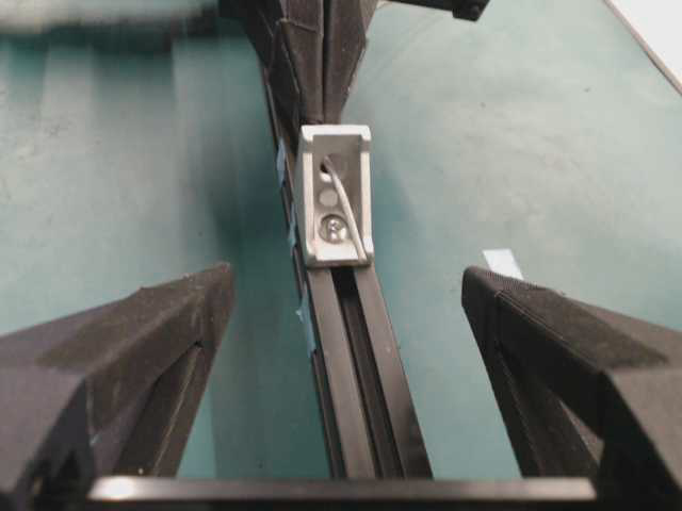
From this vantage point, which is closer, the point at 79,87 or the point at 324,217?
the point at 324,217

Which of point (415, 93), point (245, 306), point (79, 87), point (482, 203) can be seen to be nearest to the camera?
point (245, 306)

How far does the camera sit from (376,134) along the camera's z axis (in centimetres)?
28.8

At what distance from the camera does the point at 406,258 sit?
24.2 centimetres

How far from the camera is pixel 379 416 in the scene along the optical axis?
0.529ft

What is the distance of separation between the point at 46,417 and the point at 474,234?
0.191 meters

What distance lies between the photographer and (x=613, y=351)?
3.89 inches

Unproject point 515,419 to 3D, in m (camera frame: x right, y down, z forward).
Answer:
(0.036, 0.033, 0.131)

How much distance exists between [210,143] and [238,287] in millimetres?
75

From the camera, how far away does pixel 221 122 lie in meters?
0.281

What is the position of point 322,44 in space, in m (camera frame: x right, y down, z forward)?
(-0.002, -0.060, 0.195)

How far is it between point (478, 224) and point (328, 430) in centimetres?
12.2

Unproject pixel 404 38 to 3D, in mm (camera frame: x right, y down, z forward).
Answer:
(37, -107, 341)

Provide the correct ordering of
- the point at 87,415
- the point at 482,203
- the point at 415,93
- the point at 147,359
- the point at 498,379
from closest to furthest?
the point at 87,415 → the point at 147,359 → the point at 498,379 → the point at 482,203 → the point at 415,93

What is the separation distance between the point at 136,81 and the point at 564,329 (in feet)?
0.776

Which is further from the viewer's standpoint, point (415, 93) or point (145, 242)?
point (415, 93)

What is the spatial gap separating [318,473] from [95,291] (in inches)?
3.63

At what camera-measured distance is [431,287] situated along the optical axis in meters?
0.234

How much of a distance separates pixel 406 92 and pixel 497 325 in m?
0.196

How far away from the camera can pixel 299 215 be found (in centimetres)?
19.4

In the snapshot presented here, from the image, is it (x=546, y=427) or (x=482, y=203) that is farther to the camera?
(x=482, y=203)

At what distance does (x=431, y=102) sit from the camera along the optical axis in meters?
0.307

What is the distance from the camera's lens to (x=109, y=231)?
0.769 feet
